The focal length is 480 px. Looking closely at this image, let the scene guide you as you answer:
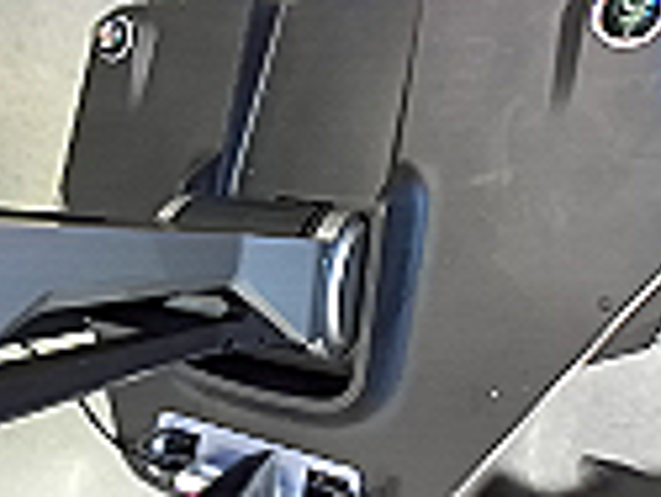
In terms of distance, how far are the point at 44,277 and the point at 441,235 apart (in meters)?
0.30

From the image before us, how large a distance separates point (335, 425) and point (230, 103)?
0.34 meters

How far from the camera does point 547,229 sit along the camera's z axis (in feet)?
1.21

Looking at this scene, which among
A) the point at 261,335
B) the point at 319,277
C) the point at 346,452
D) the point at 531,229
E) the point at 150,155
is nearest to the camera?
the point at 261,335

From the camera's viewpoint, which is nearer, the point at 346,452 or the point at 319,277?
the point at 319,277

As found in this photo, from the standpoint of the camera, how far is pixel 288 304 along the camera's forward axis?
320 mm

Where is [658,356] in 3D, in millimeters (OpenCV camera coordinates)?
(424, 141, 589)

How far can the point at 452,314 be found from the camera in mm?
384

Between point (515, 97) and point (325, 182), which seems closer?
point (515, 97)

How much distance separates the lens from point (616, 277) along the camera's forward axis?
1.132ft

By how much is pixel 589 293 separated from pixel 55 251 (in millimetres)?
344

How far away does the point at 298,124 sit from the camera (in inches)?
20.18

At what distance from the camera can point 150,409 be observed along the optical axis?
509mm

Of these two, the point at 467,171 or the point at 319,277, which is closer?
the point at 319,277

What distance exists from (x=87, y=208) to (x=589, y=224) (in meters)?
0.53

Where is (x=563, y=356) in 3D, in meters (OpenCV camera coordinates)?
(0.175, 0.082, 0.349)

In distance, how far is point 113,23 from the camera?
58.0 centimetres

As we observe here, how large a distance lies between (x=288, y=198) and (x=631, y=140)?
0.32 meters

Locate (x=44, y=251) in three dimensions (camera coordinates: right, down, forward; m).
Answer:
(-0.098, 0.001, 0.171)

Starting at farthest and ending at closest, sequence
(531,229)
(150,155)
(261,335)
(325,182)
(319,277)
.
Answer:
(150,155) → (325,182) → (531,229) → (319,277) → (261,335)

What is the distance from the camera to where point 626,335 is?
35.0cm

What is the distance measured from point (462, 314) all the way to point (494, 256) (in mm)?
54

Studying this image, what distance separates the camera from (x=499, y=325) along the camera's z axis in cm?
37.0
